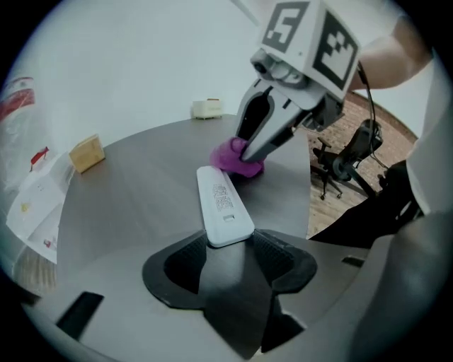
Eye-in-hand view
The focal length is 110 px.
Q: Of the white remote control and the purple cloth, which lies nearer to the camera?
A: white remote control
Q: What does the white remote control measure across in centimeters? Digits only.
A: 4.1
